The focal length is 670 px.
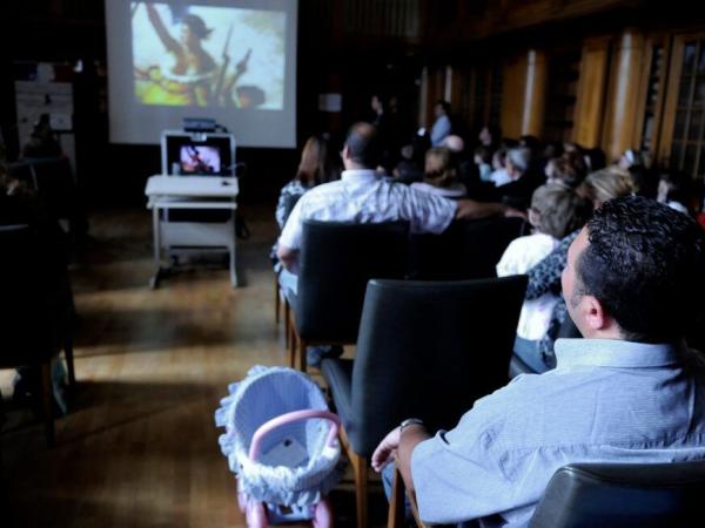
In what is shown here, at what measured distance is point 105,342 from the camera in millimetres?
3761

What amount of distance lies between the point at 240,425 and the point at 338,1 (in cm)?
872

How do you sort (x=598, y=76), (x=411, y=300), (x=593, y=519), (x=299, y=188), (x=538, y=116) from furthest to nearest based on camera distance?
1. (x=538, y=116)
2. (x=598, y=76)
3. (x=299, y=188)
4. (x=411, y=300)
5. (x=593, y=519)

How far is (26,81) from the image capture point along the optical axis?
8.28 m

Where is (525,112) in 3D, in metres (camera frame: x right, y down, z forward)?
(2.08, -1.83, 8.08)

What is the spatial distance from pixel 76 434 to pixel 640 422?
239 cm

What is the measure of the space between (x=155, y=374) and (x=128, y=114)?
546 centimetres

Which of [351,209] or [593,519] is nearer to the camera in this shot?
[593,519]

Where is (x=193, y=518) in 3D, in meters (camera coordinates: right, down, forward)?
(-0.53, 0.85, 2.22)

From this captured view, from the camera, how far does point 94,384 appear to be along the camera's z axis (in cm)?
320

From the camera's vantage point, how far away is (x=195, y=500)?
7.59 ft

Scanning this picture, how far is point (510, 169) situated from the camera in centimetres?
523

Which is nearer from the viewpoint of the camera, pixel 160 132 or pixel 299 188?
pixel 299 188

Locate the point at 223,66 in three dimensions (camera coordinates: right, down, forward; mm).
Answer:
(-1555, -2392, 8026)

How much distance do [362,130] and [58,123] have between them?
6.67m

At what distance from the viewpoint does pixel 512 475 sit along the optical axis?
996mm

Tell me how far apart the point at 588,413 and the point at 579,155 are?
382 cm

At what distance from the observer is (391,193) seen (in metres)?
2.99

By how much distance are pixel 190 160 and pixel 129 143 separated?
313 centimetres

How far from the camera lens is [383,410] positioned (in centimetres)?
190

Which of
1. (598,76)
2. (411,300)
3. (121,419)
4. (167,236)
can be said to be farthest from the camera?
(598,76)

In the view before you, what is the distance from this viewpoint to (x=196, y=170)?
5.36 metres

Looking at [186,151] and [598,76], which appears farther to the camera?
[598,76]
